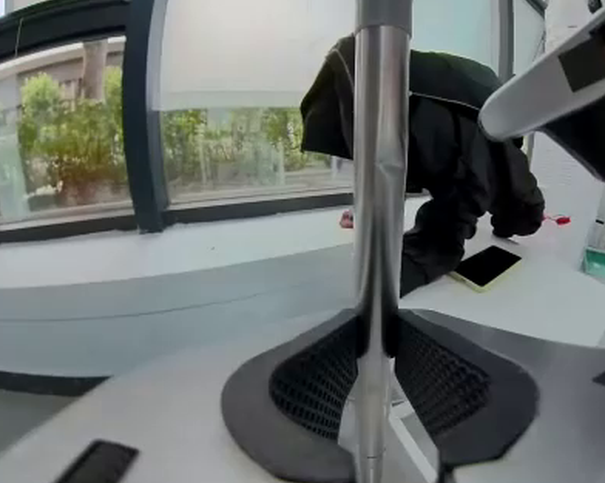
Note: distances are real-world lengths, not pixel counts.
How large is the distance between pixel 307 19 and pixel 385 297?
3.096ft

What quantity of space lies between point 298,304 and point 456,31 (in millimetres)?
1390

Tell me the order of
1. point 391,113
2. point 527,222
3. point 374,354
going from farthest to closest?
point 527,222 > point 374,354 > point 391,113

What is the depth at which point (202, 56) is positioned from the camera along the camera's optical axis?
61.5 cm

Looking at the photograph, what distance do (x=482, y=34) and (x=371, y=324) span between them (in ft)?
5.313

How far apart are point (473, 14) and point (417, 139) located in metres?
1.276

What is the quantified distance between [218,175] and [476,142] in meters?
0.794

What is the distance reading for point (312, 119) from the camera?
41.7 centimetres

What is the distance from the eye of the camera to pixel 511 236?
0.427m

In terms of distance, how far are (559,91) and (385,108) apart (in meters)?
0.086

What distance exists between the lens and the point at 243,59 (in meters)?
0.645

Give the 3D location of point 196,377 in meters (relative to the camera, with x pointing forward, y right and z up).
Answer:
(0.293, -0.141, -0.173)

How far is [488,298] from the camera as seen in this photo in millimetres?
292

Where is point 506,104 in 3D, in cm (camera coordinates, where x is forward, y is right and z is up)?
(7.6, 10.4, 7.1)

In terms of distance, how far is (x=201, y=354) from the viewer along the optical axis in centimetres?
32.7

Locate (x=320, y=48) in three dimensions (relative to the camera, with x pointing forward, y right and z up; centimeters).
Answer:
(67.0, 2.0, 68.3)

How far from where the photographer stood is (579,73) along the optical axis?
0.112 ft

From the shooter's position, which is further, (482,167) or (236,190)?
(236,190)

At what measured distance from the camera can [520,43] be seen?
74.8cm

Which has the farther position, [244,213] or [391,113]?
[244,213]

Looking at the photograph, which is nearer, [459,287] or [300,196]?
[459,287]

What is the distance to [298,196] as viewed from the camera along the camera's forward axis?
834 millimetres

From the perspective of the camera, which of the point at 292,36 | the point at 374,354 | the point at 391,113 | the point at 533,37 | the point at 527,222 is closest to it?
the point at 391,113
